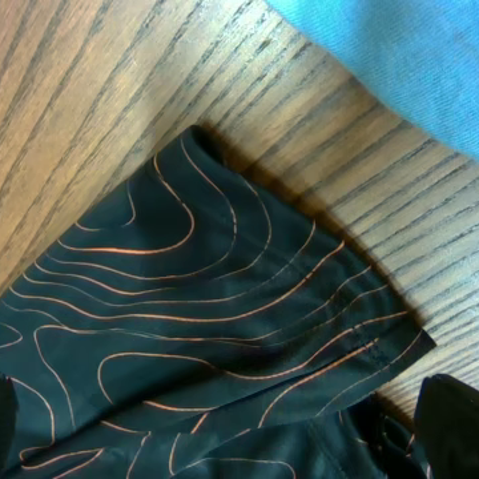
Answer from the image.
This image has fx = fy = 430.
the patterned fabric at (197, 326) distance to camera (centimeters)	16.6
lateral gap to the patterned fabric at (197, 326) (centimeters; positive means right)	-0.7
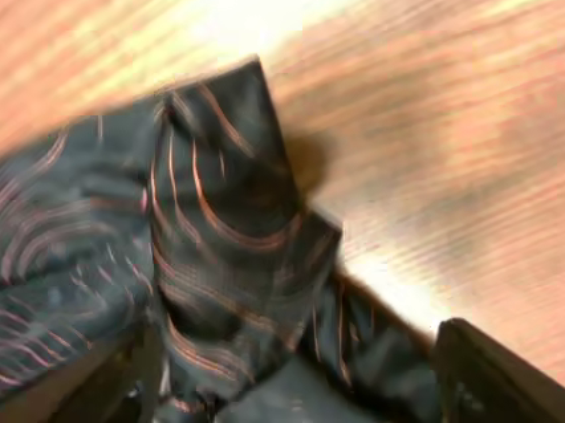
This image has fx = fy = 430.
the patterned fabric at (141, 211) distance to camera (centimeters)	19.5
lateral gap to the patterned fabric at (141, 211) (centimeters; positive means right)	-7.2
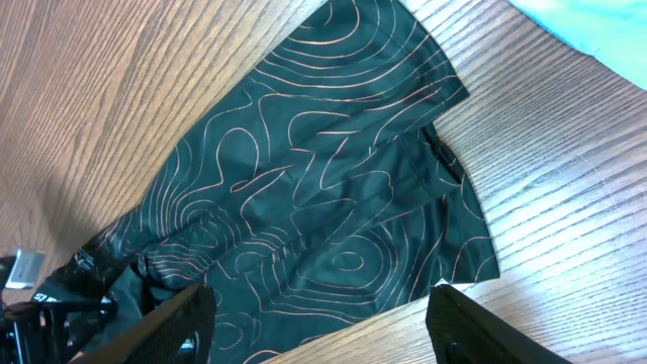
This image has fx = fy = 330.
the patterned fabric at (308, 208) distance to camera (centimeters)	28.9
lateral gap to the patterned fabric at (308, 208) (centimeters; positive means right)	-1.1
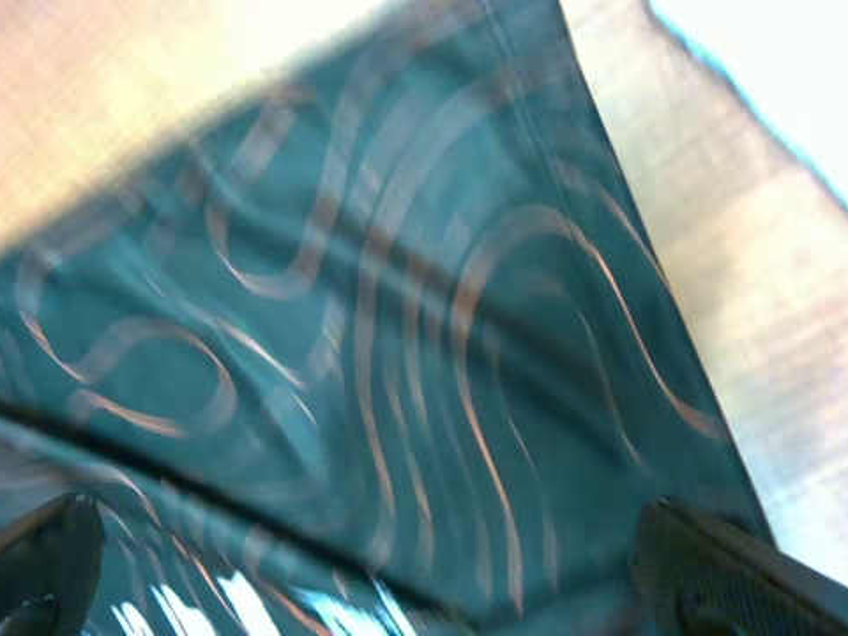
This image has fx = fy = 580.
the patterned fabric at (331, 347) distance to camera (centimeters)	20.1
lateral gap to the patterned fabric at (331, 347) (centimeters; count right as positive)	-1.3
